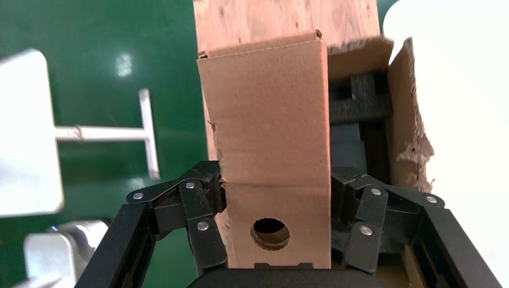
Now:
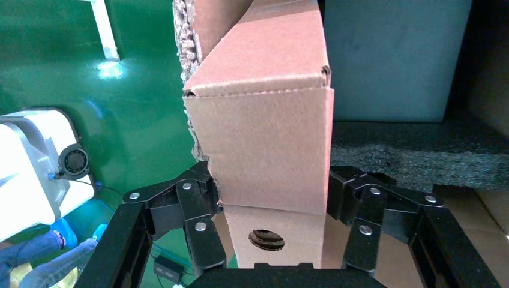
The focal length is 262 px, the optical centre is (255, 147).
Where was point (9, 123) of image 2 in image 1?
[67, 234]
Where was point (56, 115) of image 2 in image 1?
[102, 226]
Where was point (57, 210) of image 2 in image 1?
out of view
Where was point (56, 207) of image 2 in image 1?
out of view
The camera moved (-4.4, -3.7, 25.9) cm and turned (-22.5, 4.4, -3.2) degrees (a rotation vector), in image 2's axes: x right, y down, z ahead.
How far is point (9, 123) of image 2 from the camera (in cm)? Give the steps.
Match in image 1: (67, 234)
Lens distortion: small
Corrected for the turn = (67, 234) rotated by (22.5, -4.4, 3.2) degrees = (42, 119)
Disparity in x = 42 − 9 = 33 px
Pixels from centre = 42 − 255 = -213 px
Depth = (focal length × move right − pixels from centre × move ahead) / disparity = (262 × (-4.4) − (-213) × 25.9) / 33 = (-1152.8 − (-5516.7)) / 33 = 4363.9 / 33 = 132.2 cm
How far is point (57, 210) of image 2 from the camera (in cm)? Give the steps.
Match in image 1: out of view, so can't triangulate
Depth ≈ 150.9 cm
